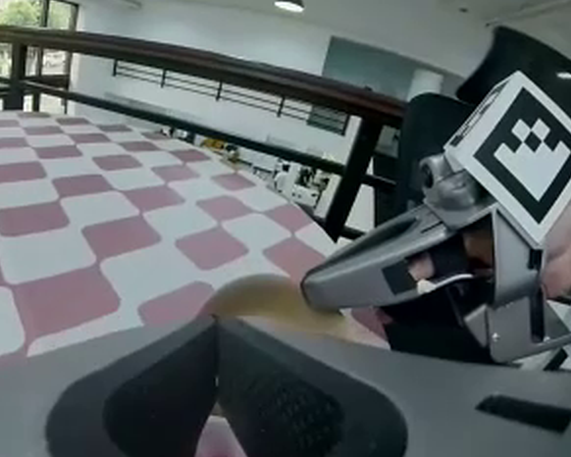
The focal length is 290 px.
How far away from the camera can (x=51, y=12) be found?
3807 millimetres

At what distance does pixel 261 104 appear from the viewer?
648.6 centimetres

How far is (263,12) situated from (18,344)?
7.05m

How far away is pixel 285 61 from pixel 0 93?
19.673 ft

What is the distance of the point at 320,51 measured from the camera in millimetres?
5869

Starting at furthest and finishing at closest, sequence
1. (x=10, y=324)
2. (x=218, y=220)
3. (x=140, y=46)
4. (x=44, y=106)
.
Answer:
(x=44, y=106), (x=140, y=46), (x=218, y=220), (x=10, y=324)

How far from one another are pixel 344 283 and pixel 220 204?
0.31 metres

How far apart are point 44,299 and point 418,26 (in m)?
7.40

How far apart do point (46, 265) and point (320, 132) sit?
6987mm

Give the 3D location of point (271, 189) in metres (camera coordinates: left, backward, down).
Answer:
(0.026, -0.587, -0.077)

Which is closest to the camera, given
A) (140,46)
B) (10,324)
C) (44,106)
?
(10,324)

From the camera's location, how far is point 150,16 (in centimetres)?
532.4

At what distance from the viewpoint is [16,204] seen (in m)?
0.28

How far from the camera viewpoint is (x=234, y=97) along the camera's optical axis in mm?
6389

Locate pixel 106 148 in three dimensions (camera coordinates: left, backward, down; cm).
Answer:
(35.8, -51.3, -15.6)

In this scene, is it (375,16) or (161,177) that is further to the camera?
(375,16)

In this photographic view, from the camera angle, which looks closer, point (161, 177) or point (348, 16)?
point (161, 177)

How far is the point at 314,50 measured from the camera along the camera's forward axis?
5845 mm

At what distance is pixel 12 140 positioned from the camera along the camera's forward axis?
0.40m

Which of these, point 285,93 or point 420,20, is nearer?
point 285,93

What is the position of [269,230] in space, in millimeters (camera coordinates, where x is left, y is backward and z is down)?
(23, -449, 3)

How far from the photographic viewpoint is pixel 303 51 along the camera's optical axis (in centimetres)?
587.5

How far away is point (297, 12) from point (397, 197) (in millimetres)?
6551
